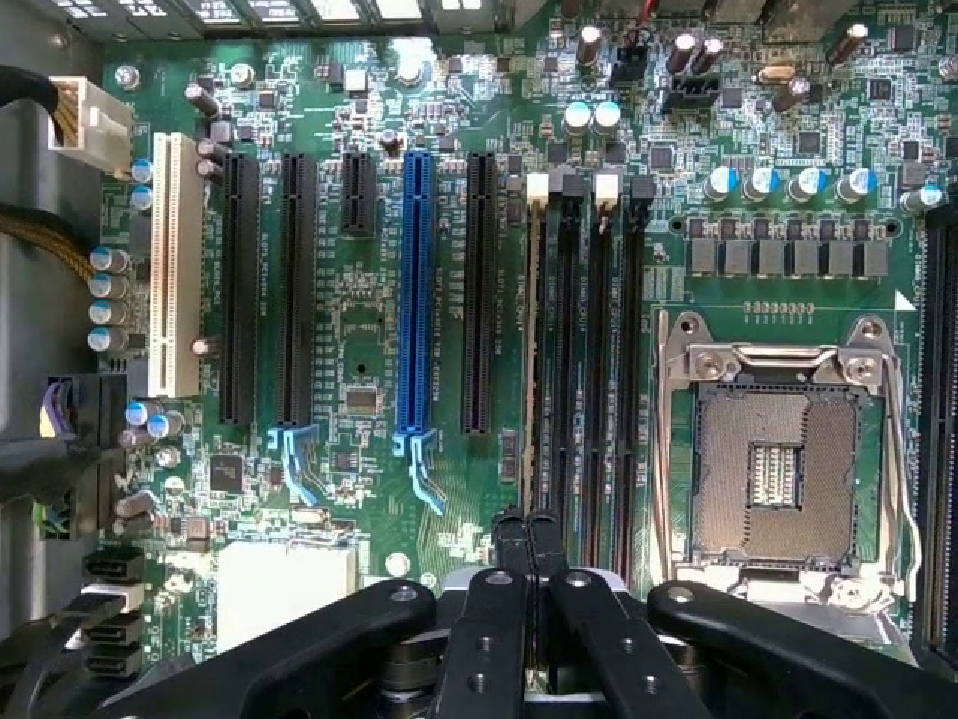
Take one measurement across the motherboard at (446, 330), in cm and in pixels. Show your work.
True size ~ 27.1 cm
Edge pixels: (92, 332), (922, 329)
Size in the image = sqrt((922 - 92)**2 + (332 - 329)**2) = 830 px
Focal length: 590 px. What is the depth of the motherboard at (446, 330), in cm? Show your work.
Distance = focal length * true size / size in the image = 590 * 27.1 / 830 = 19.3 cm
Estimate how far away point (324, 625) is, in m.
0.092
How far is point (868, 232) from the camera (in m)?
0.184
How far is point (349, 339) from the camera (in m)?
0.200
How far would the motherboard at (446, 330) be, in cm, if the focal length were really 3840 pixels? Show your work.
Distance = focal length * true size / size in the image = 3840 * 27.1 / 830 = 125.4 cm
